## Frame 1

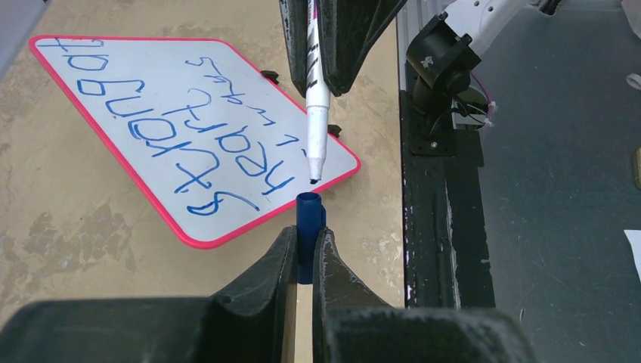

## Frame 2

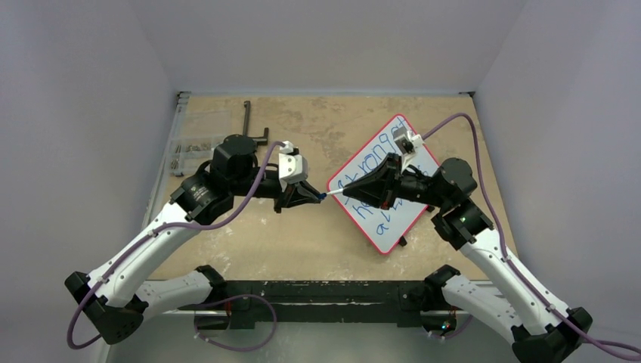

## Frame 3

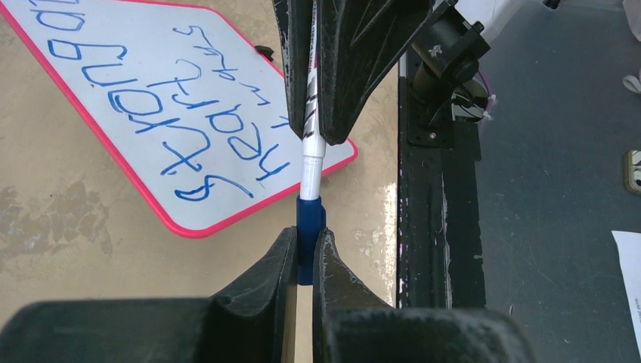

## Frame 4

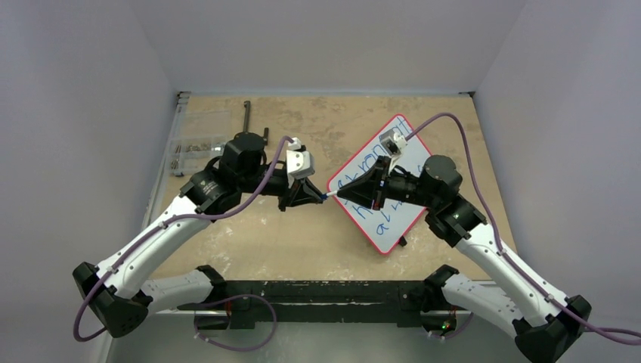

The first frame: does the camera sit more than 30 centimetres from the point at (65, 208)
Yes
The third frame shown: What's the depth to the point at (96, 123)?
27.5 centimetres
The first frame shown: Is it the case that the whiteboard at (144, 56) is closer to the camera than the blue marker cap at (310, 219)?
No
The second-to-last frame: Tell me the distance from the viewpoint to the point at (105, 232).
41.0 centimetres
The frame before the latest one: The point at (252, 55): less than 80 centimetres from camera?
Yes
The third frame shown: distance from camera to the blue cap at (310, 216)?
13.4 centimetres
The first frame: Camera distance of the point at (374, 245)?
45.0 centimetres
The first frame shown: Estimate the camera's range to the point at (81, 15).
63.9 centimetres
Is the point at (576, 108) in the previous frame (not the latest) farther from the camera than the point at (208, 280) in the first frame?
Yes
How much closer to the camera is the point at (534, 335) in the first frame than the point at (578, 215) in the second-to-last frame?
6.9 centimetres
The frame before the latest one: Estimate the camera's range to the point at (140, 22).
40.3 centimetres
